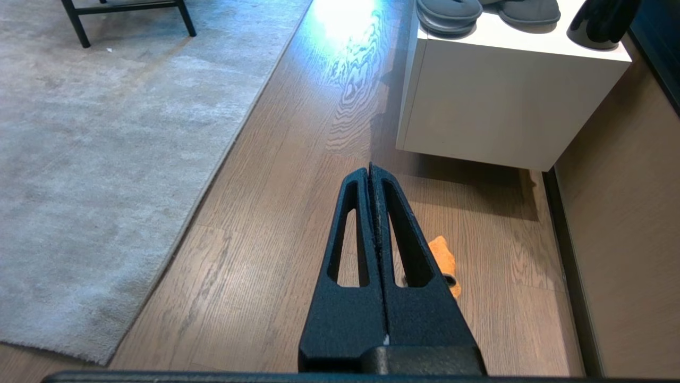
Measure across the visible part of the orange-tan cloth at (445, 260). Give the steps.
Physical size ≈ 13.4 cm
Edges: (435, 238), (460, 292)
Apparent size = √((460 − 435)² + (292 − 238)²) = 60 px
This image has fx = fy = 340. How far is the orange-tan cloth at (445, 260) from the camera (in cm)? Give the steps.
Distance = focal length × physical size / apparent size = 340 × 13.4 / 60 = 75.9 cm
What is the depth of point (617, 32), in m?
0.60
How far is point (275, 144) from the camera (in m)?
1.04
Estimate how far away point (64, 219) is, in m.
0.85
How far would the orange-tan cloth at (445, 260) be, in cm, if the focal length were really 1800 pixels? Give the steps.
Distance = focal length × physical size / apparent size = 1800 × 13.4 / 60 = 402.0 cm
